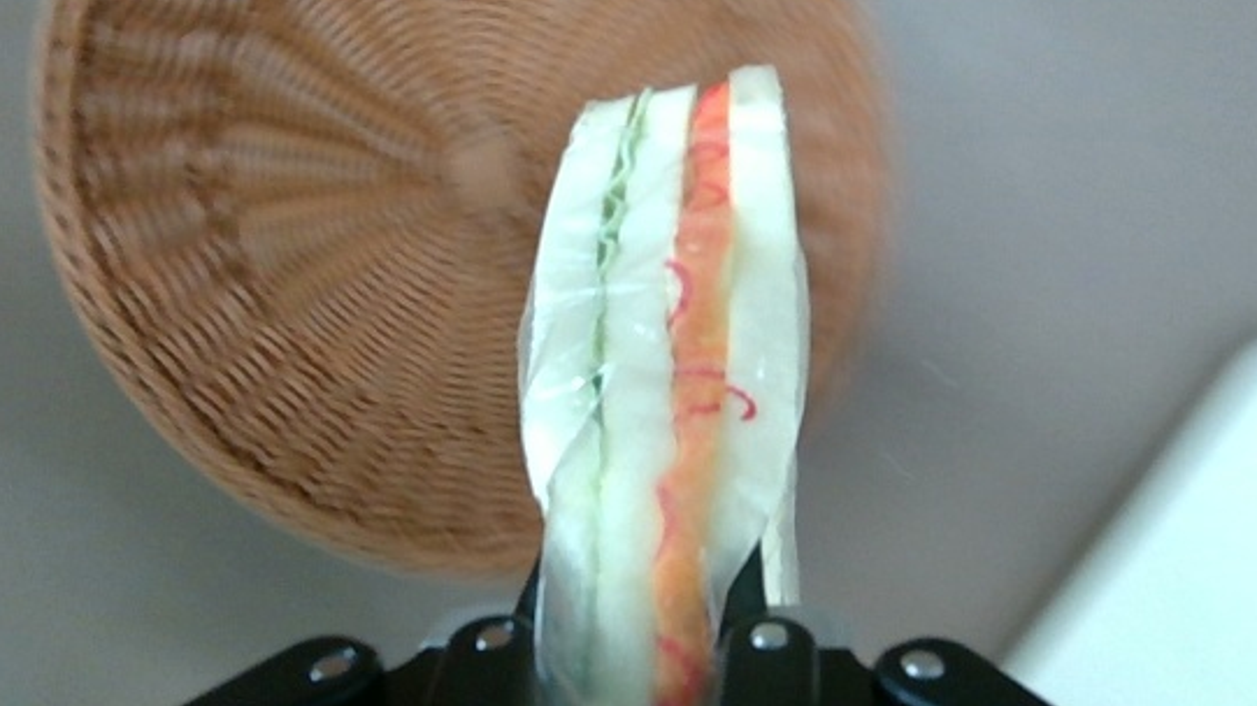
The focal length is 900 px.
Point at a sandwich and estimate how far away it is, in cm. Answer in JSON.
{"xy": [667, 382], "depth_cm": 14.0}
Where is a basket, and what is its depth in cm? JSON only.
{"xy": [305, 196], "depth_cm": 35.7}
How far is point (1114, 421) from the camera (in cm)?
36.7
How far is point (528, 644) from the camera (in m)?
0.116
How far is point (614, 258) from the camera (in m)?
0.151
